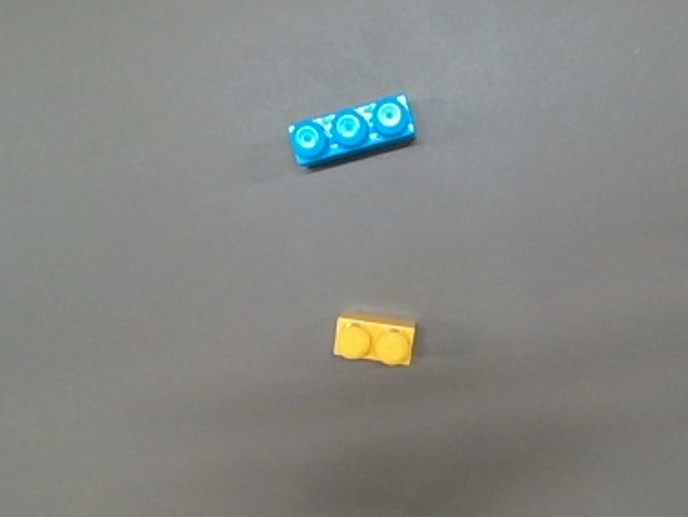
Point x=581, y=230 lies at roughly 57.4 centimetres from the camera.
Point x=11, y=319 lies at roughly 62.9 centimetres from the camera.
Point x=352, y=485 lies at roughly 61.2 centimetres from the camera.
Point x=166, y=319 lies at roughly 61.6 centimetres from the camera.
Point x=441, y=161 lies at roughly 58.1 centimetres from the camera.
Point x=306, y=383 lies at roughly 60.8 centimetres from the camera.
